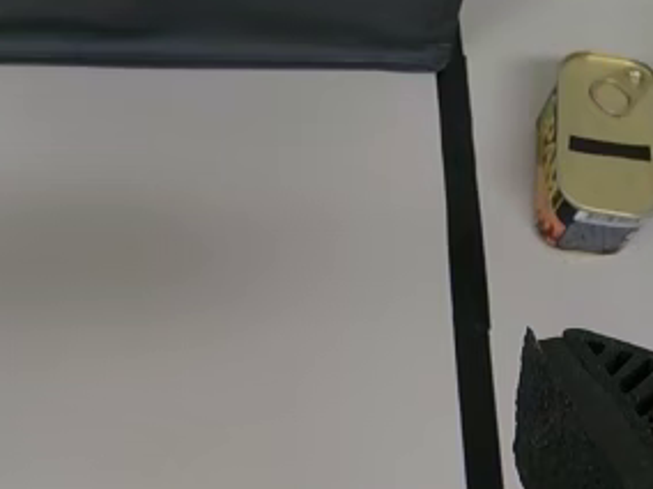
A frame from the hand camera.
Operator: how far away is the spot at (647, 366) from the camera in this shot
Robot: 10.3 centimeters
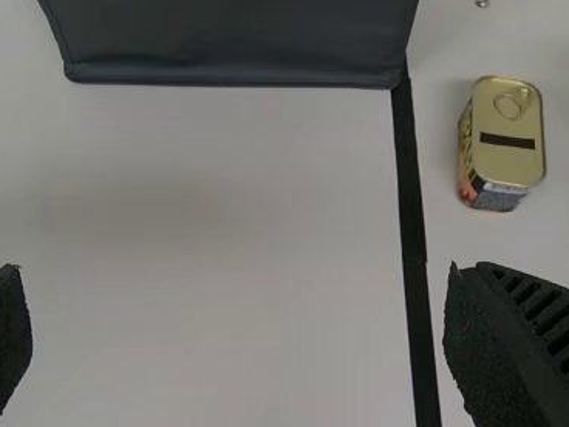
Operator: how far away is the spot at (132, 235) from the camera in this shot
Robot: 47.3 centimeters
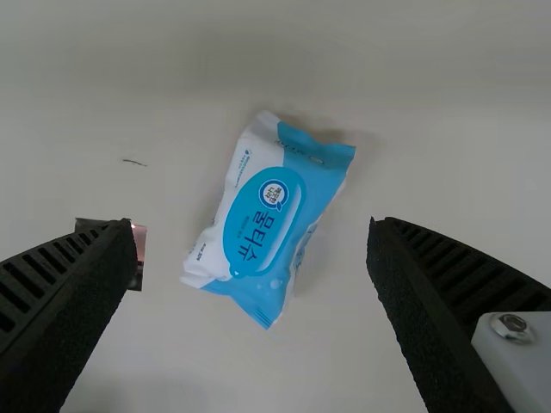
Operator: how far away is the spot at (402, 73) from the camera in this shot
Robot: 26.6 centimeters
